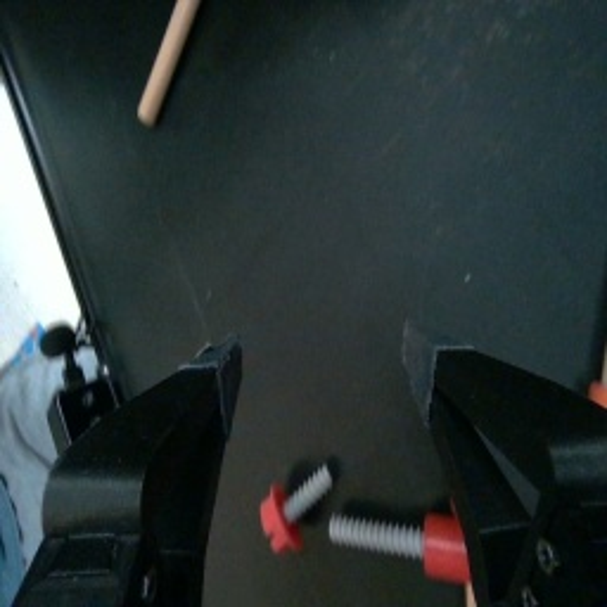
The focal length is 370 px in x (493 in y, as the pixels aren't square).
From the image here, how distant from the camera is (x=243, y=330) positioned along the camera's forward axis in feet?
0.835

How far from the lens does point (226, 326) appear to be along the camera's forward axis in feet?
0.854

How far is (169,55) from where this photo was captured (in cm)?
25.8

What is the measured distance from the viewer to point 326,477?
226 millimetres

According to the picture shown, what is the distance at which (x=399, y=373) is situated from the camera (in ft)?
0.685
